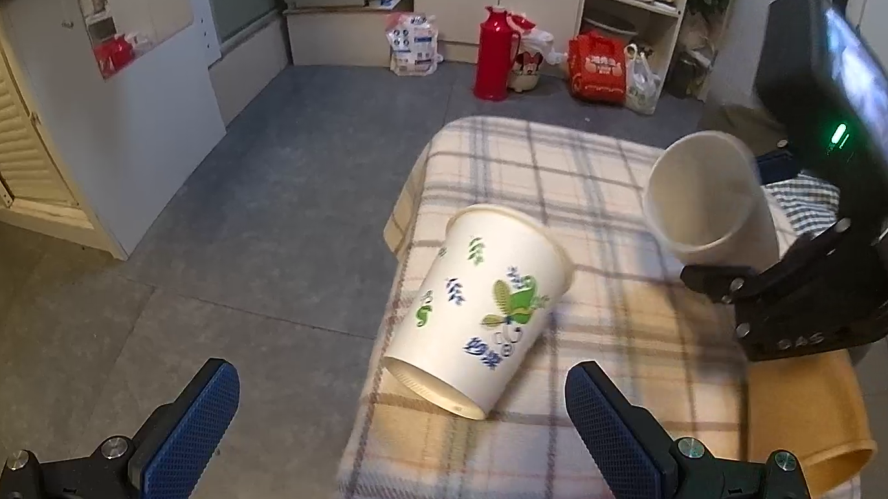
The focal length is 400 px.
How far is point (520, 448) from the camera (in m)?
0.173
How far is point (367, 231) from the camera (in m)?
0.973
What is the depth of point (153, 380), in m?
0.698
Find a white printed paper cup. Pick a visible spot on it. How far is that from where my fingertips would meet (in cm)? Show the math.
Where the fingertips would meet: pixel (400, 354), depth ≈ 13.1 cm
White printed paper cup: pixel (496, 278), depth ≈ 16.3 cm
Ahead = object depth - fingertip depth = 16.3 - 13.1 = 3.2 cm
Right of the fingertips ≈ 4.0 cm
Down from the fingertips ≈ -2.3 cm
Distance = √(ahead² + right² + down²) = √(3.2² + 4.0² + (-2.3)²) = 5.6 cm
